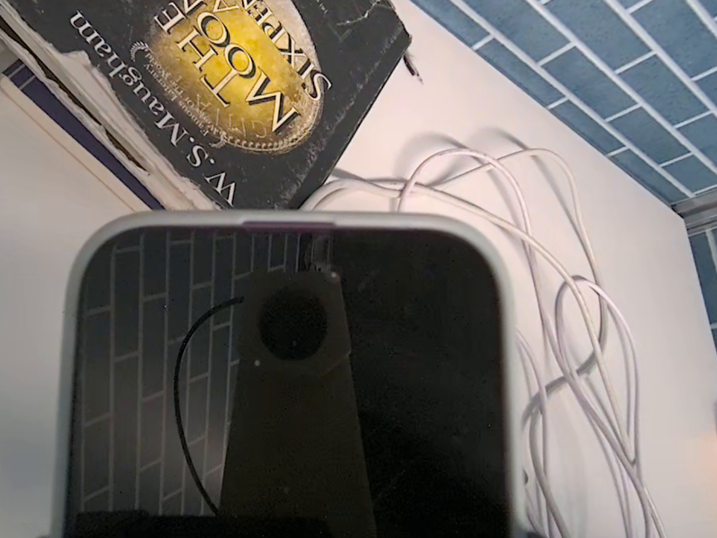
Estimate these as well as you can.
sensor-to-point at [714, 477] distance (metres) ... 0.577
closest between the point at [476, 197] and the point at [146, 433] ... point at [146, 433]
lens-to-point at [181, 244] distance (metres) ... 0.096
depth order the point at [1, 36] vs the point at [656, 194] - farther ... point at [656, 194]
